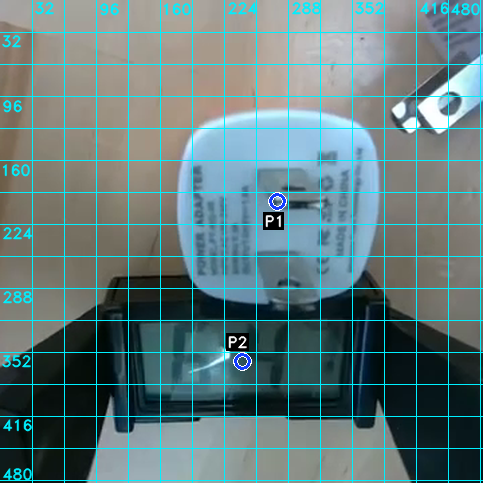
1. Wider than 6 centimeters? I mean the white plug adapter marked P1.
No
